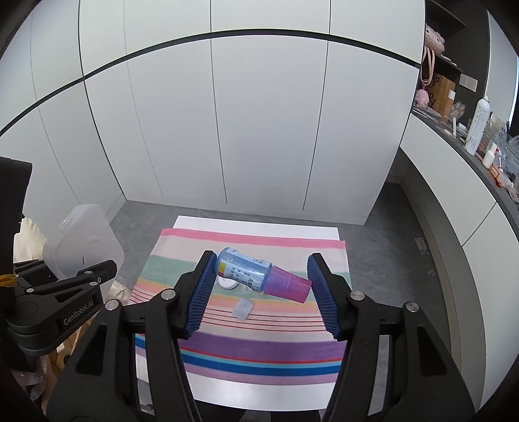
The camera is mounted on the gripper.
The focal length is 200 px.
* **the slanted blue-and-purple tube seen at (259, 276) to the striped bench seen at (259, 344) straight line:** 391 millimeters
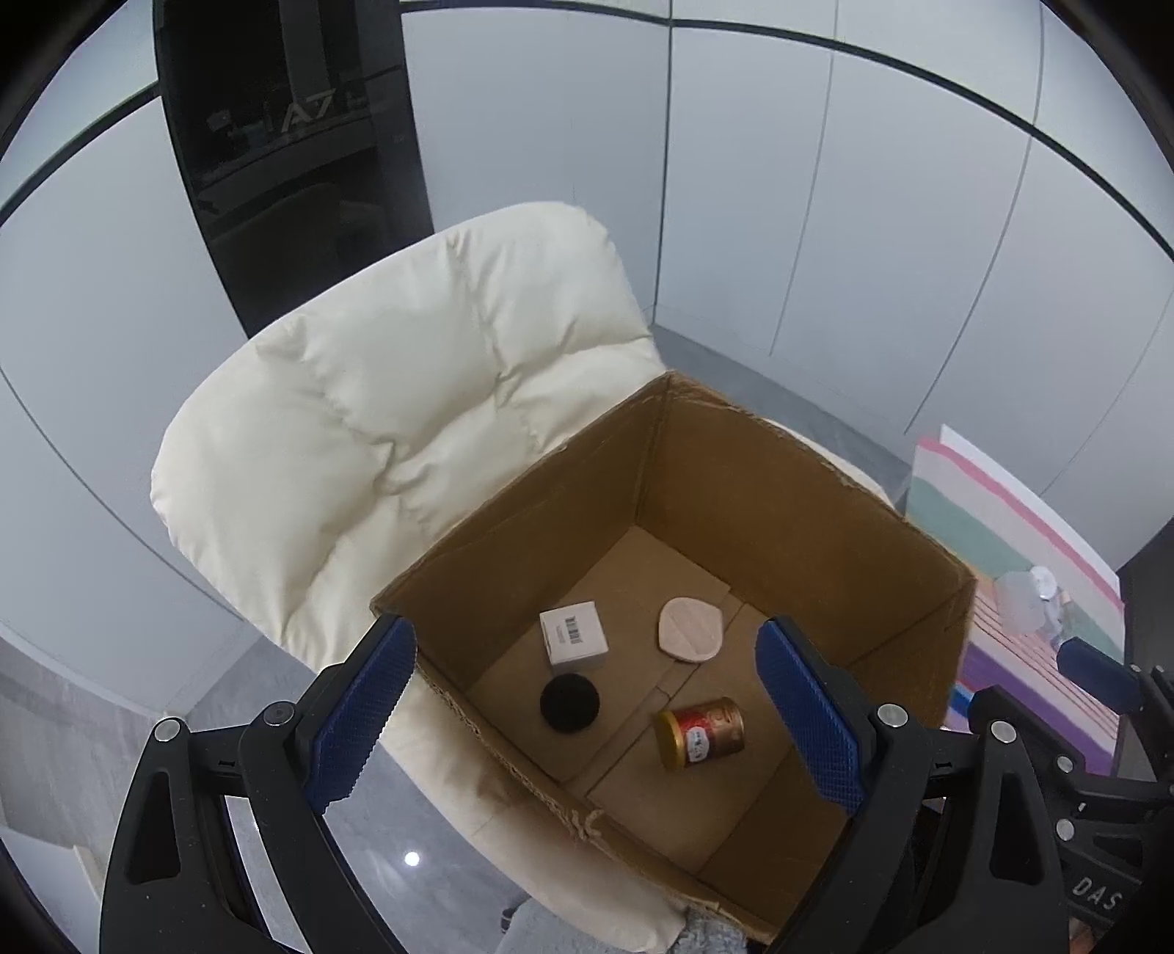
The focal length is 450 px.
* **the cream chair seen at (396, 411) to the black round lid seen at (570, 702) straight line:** 300 millimeters
